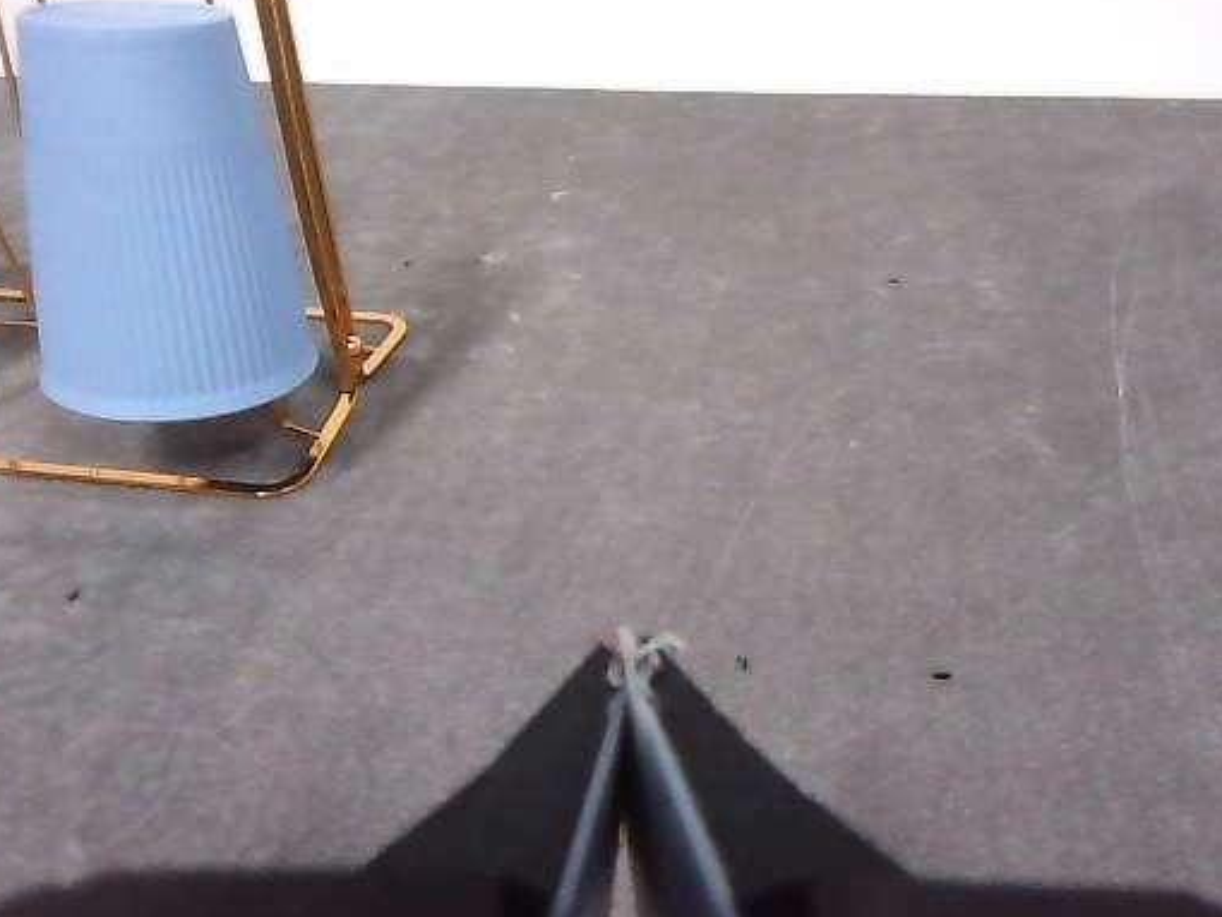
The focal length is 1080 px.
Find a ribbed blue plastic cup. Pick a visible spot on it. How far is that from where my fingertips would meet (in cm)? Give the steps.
Where the fingertips would meet: pixel (637, 668), depth ≈ 13.4 cm
Ribbed blue plastic cup: pixel (157, 222), depth ≈ 29.7 cm
Forward = object depth - fingertip depth = 29.7 - 13.4 = 16.3 cm
Right of the fingertips ≈ -13.1 cm
Down from the fingertips ≈ -9.1 cm
Total distance = √(forward² + right² + down²) = √(16.3² + (-13.1)² + (-9.1)²) = 22.8 cm
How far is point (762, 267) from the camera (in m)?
0.496
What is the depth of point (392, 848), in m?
0.083
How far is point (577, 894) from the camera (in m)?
0.089
